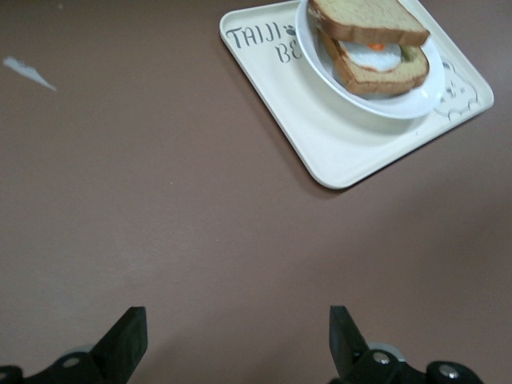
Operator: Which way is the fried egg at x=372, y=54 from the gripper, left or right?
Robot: right
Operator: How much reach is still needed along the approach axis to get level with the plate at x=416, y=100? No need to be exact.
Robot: 0.27 m
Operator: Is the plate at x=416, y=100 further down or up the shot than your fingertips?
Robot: up
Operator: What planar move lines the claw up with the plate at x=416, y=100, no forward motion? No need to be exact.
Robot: 0.23 m right; 0.17 m up
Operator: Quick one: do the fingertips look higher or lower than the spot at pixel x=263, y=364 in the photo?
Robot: higher
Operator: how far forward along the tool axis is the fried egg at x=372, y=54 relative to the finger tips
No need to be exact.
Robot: 0.25 m
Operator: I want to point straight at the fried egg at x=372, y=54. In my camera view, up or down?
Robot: up
